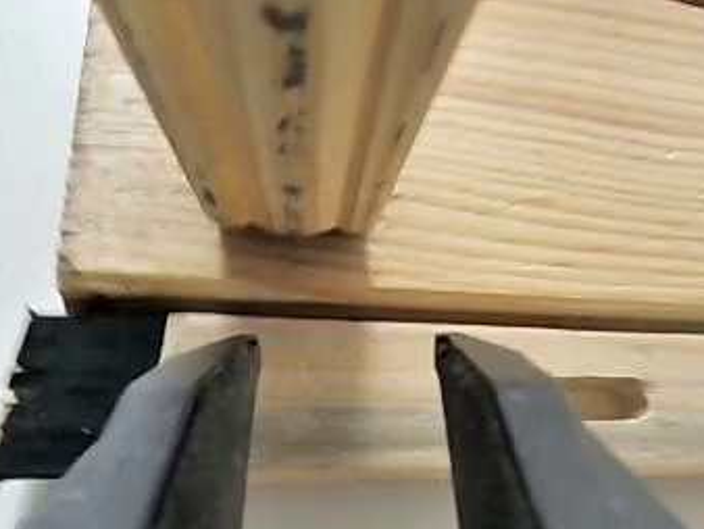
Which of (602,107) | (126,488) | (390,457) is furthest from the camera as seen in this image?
(602,107)

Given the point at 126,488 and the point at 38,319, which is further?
the point at 38,319

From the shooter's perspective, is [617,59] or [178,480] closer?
[178,480]

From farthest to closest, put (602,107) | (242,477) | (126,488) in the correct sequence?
1. (602,107)
2. (242,477)
3. (126,488)

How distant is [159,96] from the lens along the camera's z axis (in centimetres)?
8.2

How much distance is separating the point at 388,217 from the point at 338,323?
0.026m

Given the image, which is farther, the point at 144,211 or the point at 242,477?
the point at 144,211

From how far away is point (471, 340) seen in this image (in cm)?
9.7

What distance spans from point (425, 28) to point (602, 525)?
53mm

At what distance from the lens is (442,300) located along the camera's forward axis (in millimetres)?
135

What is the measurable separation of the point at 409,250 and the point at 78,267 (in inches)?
2.59

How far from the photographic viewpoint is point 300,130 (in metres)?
0.083

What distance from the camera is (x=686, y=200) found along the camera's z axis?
0.158 meters

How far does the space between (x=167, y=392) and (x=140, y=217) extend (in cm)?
6.2

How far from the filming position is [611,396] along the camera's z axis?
0.465 feet

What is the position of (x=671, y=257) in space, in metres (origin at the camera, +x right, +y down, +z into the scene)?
(0.077, -0.002, 0.151)

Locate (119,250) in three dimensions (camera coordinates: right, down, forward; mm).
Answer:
(-45, -2, 125)

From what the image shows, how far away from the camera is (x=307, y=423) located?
4.79 inches

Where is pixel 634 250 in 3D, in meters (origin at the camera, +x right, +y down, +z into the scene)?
(0.067, -0.003, 0.149)

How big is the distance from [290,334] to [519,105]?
3.24 inches

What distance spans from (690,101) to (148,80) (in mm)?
150

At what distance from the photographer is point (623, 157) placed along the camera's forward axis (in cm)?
15.9

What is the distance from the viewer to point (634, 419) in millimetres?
137
